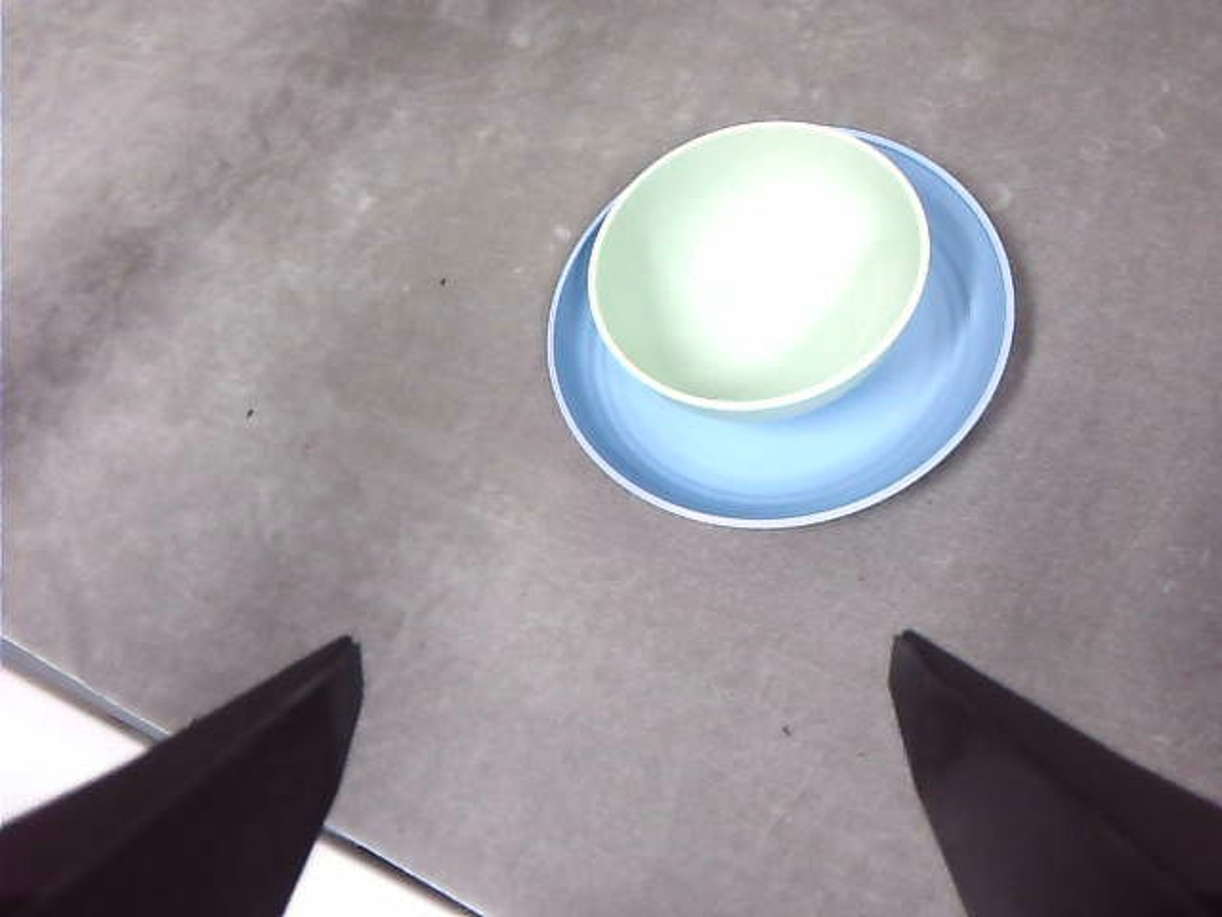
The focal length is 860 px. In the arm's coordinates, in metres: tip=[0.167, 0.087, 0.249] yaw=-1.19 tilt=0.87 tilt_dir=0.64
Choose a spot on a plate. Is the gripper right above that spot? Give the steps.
Plate: pixel (869, 447)
Going straight down, the gripper lands at: (803, 804)
Offset right in the image ≈ 0.040 m
Offset up in the image ≈ 0.138 m
Image right, in the arm's axes = (cos(yaw), sin(yaw)) = (cos(-1.19), sin(-1.19)) = (0.372, -0.928)
Image up, in the arm's axes = (-sin(yaw), cos(yaw)) = (0.928, 0.372)
Move = offset right × image right + offset up × image up = 0.040 × (0.372, -0.928) + 0.138 × (0.928, 0.372) = (0.143, 0.014) m
Goal = tip + move = (0.167, 0.087) + (0.143, 0.014) = (0.310, 0.101) m
Length of the move = √(0.143² + 0.014²) = 0.144 m
Lined up (within 0.02 m)? 0.144 ≥ 0.02, so no
